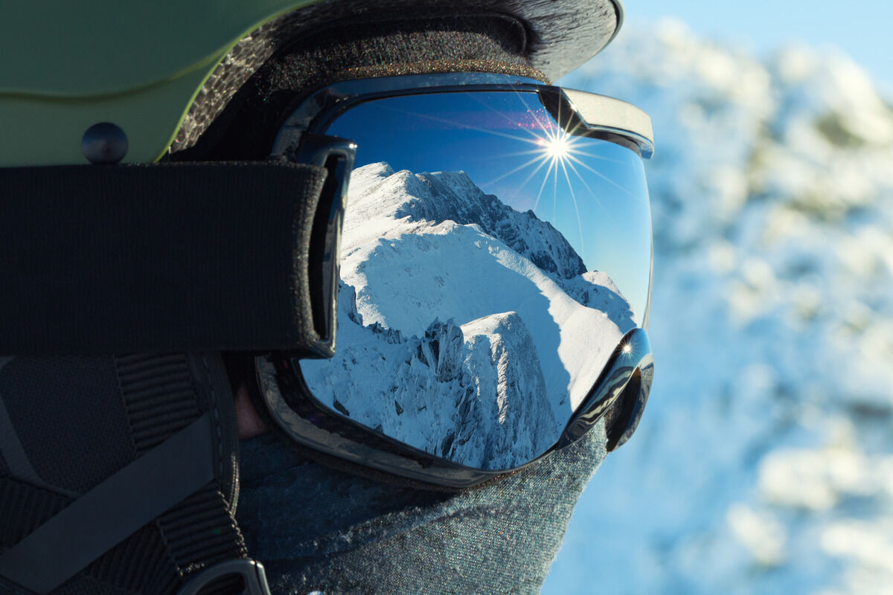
* **the goggle lens near (x=479, y=273) depth (from camera):** 347 mm.
* **real distance the goggle lens near (x=479, y=273) to the surface at (x=486, y=408):** 36 mm.
* **camera depth of the surface at (x=518, y=251):** 355 mm.
* **depth to the surface at (x=486, y=408):** 348 mm.
